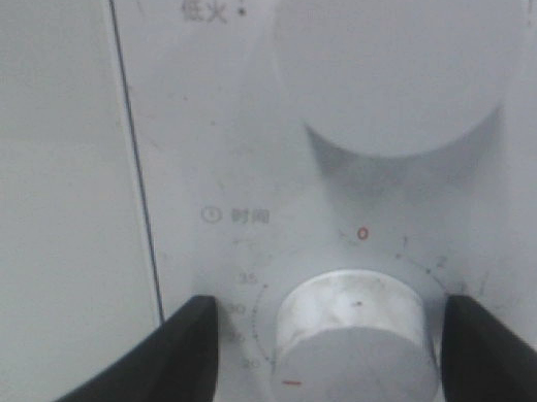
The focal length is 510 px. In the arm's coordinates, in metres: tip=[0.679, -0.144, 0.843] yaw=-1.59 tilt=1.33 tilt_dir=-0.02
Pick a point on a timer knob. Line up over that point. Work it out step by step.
Timer knob: pixel (351, 350)
Spot straight below the gripper: (331, 330)
Offset right in the image ≈ 0.004 m
Offset up in the image ≈ -0.013 m
Image right, in the arm's axes = (cos(yaw), sin(yaw)) = (cos(-1.59), sin(-1.59)) = (-0.019, -1.000)
Image up, in the arm's axes = (-sin(yaw), cos(yaw)) = (1.000, -0.019)
Move = offset right × image right + offset up × image up = 0.004 × (-0.019, -1.000) + (-0.013) × (1.000, -0.019) = (-0.013, -0.004) m
Target = tip + move = (0.679, -0.144) + (-0.013, -0.004) = (0.666, -0.148) m
Length of the move = √((-0.013)² + (-0.004)²) = 0.014 m
Lined up already (within 0.02 m)? 0.014 < 0.02, so yes
